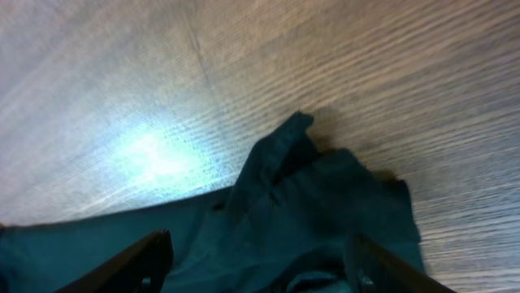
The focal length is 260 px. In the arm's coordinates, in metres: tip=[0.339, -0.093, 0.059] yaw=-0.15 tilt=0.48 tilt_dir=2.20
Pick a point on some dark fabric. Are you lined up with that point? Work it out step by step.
Dark fabric: pixel (262, 232)
Where the gripper would land: (286, 206)
Gap right in the image ≈ -0.013 m
Gap up in the image ≈ -0.015 m
Image right, in the arm's axes = (cos(yaw), sin(yaw)) = (cos(-0.15), sin(-0.15)) = (0.989, -0.149)
Image up, in the arm's axes = (-sin(yaw), cos(yaw)) = (0.149, 0.989)
Move = gap right * image right + gap up * image up = -0.013 * (0.989, -0.149) + (-0.015) * (0.149, 0.989) = (-0.015, -0.013) m
New position = tip + move = (0.339, -0.093) + (-0.015, -0.013) = (0.324, -0.106) m
Length of the move = sqrt((-0.015)^2 + (-0.013)^2) = 0.01985 m
Lined up (within 0.02 m)? 0.01985 < 0.02, so yes
